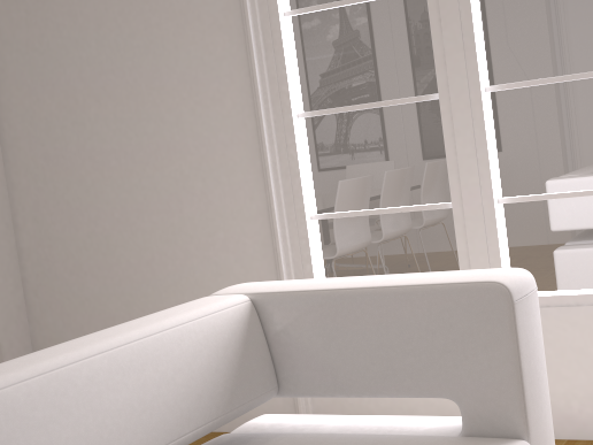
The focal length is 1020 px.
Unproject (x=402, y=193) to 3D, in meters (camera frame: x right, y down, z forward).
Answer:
(0.41, -0.11, 3.91)

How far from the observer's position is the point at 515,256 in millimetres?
3708

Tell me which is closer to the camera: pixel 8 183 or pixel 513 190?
pixel 513 190

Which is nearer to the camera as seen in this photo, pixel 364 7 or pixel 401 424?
pixel 401 424

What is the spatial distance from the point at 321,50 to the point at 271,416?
1.80 meters

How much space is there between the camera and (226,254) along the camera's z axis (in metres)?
4.30

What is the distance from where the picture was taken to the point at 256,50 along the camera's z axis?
407 centimetres

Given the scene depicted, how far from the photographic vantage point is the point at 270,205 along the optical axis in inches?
163

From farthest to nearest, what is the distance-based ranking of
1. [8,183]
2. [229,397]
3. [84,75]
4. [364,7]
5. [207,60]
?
[8,183]
[84,75]
[207,60]
[364,7]
[229,397]

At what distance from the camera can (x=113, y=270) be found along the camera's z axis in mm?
4628

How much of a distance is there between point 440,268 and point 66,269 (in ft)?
6.02

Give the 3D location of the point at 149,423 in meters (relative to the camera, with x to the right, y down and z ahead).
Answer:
(-0.29, 0.40, 2.05)

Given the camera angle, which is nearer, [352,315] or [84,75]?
[352,315]

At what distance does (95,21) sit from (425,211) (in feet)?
5.59

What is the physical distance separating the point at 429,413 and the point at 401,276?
5.58ft

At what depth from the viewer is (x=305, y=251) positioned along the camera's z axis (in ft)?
13.5

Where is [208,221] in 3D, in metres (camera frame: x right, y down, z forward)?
(-0.37, -0.01, 4.33)

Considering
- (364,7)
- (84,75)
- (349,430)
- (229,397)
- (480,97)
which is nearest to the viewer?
(229,397)

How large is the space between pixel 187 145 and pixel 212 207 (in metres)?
0.28

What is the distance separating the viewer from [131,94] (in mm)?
4443

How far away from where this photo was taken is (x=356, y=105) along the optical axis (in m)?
3.95

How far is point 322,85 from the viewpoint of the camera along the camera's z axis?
13.2ft

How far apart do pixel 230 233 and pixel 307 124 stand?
0.58m
